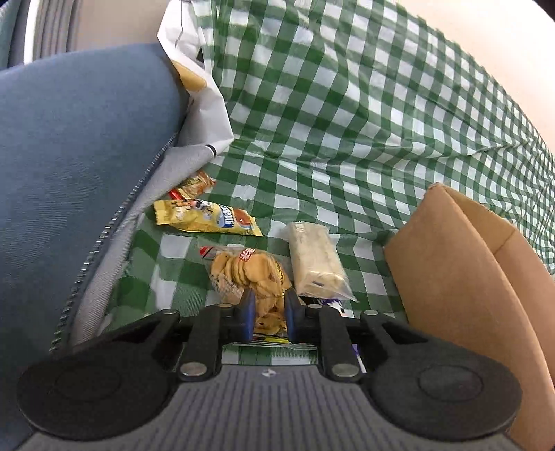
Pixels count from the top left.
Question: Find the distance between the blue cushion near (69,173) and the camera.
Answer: The distance from the camera to the blue cushion near (69,173) is 4.6 in.

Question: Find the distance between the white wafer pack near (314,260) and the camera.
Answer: The distance from the camera to the white wafer pack near (314,260) is 8.6 in.

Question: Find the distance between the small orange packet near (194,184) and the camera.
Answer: The distance from the camera to the small orange packet near (194,184) is 12.1 in.

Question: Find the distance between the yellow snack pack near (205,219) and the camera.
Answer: The distance from the camera to the yellow snack pack near (205,219) is 10.0 in.

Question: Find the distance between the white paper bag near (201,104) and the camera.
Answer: The distance from the camera to the white paper bag near (201,104) is 12.0 in.

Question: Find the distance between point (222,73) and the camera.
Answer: The distance from the camera to point (222,73) is 14.4 in.

